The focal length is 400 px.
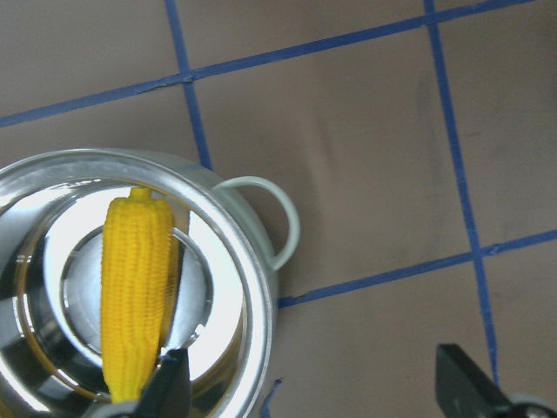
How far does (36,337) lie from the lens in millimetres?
340

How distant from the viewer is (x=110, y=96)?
38.2 centimetres

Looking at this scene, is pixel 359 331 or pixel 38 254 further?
pixel 359 331

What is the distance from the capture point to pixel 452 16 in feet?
1.27

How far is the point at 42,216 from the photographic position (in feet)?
1.05

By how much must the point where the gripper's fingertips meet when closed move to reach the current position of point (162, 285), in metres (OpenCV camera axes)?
(-0.101, -0.001, 0.147)

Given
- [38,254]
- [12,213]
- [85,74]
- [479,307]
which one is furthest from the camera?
[479,307]

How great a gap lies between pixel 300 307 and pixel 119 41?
0.31 metres

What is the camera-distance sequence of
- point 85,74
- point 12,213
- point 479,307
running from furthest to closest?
point 479,307 > point 85,74 > point 12,213

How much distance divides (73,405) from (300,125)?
314 millimetres

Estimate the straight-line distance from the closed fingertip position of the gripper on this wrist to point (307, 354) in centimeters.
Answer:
26.6

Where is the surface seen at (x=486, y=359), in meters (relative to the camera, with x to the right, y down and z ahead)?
(0.215, 0.155, 0.419)

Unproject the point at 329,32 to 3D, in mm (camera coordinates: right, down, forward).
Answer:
(48, -170, 385)

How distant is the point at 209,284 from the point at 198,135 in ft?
0.46

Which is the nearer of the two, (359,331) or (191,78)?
(191,78)

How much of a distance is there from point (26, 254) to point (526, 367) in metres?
0.49

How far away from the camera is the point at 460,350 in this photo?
0.452ft

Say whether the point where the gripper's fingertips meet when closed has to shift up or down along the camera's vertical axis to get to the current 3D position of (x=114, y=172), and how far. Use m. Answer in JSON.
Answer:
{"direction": "up", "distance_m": 0.082}

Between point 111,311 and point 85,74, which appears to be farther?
point 85,74

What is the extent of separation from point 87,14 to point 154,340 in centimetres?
30.1

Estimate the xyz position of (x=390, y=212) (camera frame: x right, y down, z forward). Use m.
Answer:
(0.110, 0.001, 0.402)

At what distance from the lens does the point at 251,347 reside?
273 mm

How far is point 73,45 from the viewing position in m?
0.38

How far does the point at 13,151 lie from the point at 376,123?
34.9 cm

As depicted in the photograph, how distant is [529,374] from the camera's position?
423 mm

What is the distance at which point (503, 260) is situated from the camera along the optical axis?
411 millimetres

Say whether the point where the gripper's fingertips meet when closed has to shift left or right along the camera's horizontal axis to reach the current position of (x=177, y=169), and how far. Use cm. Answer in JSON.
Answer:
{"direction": "left", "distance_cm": 7.7}
